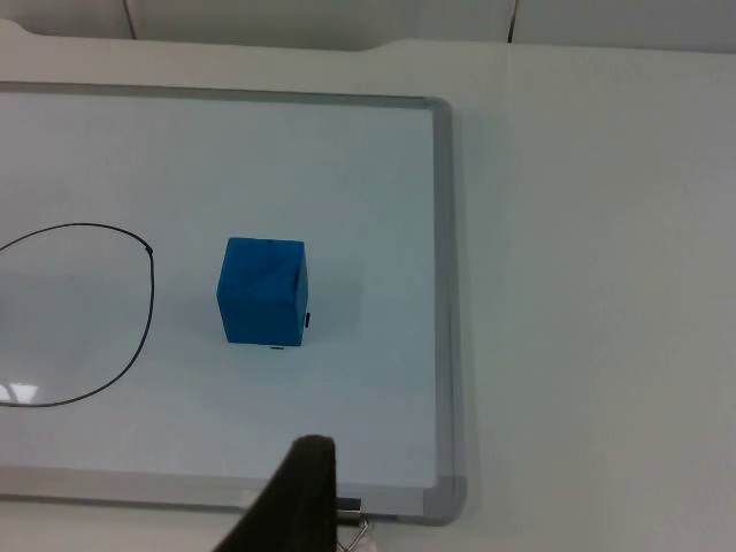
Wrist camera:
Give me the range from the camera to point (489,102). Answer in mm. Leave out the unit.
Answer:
642
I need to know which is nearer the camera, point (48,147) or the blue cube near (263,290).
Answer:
blue cube near (263,290)
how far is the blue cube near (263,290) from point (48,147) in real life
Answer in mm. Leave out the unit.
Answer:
288
